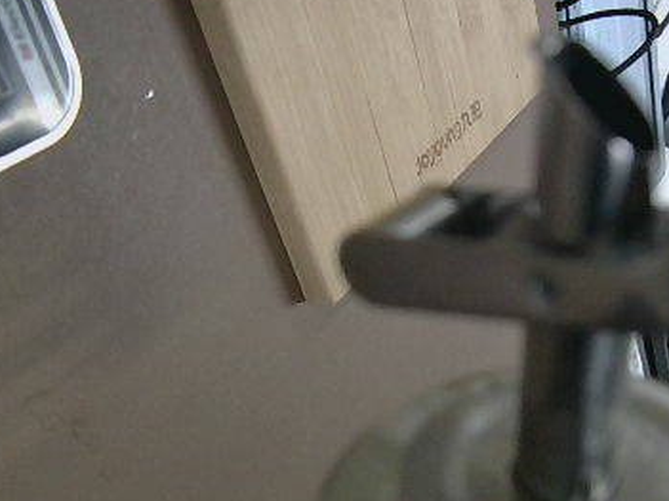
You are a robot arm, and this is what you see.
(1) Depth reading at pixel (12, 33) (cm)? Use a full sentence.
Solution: The distance between the lens and pixel (12, 33) is 26.4 cm.
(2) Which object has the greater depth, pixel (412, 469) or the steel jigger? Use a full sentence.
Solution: There isn't a steel jigger in this view.
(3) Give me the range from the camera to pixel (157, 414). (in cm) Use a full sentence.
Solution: Pixel (157, 414) sits 34.3 cm from the camera.
